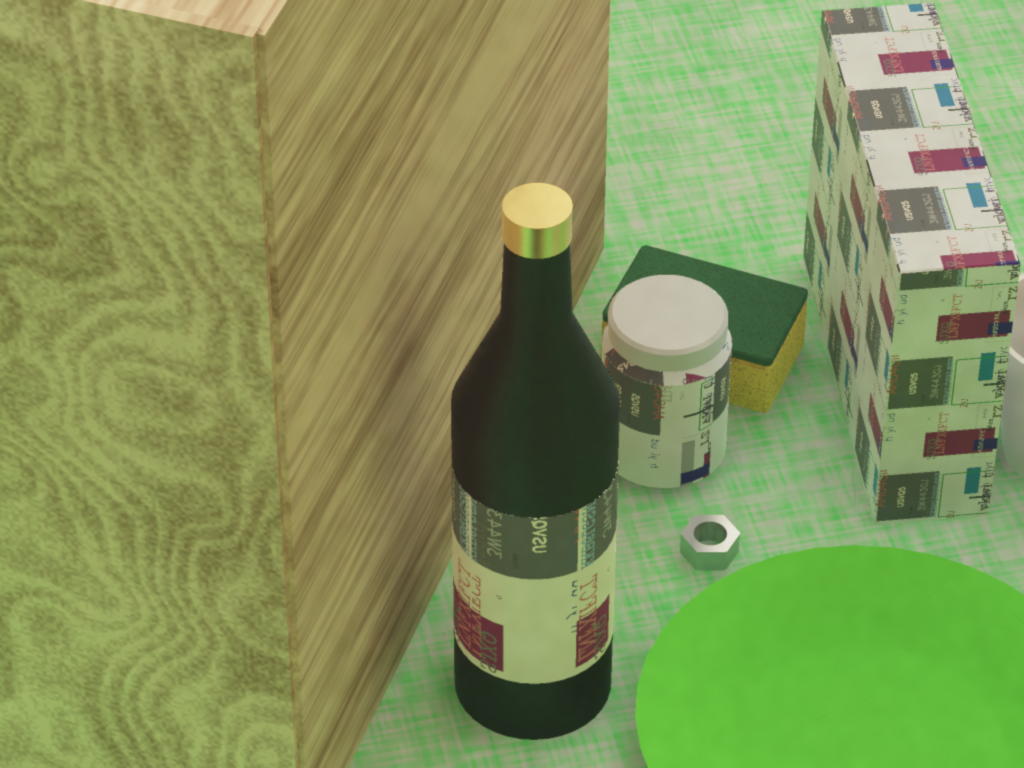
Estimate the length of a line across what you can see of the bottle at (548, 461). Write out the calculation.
Real size ≈ 7.5 cm
Edge pixels: (451, 461), (618, 461)
Size in the image = 618 − 451 = 167 px
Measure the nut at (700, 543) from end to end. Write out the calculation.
Real size ≈ 2.9 cm
Edge pixels: (680, 543), (738, 543)
Size in the image = 738 − 680 = 58 px
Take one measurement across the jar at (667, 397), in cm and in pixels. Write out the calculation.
Real size ≈ 10.9 cm
Edge pixels: (667, 275), (667, 487)
Size in the image = 487 − 275 = 212 px
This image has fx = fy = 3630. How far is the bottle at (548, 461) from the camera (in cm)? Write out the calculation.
Distance from the camera = focal length × real size / size in the image = 3630 × 7.5 / 167 = 163.0 cm
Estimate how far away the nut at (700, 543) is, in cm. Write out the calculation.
Distance from the camera = focal length × real size / size in the image = 3630 × 2.9 / 58 = 181.5 cm
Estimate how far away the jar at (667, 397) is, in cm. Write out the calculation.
Distance from the camera = focal length × real size / size in the image = 3630 × 10.9 / 212 = 186.6 cm
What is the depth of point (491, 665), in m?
1.699
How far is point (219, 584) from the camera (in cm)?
157.1
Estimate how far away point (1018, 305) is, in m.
1.842
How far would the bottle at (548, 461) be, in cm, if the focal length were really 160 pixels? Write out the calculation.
Distance from the camera = focal length × real size / size in the image = 160 × 7.5 / 167 = 7.2 cm
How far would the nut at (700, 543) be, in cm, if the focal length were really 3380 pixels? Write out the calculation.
Distance from the camera = focal length × real size / size in the image = 3380 × 2.9 / 58 = 169.0 cm
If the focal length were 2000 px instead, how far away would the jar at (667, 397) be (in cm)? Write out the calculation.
Distance from the camera = focal length × real size / size in the image = 2000 × 10.9 / 212 = 102.8 cm
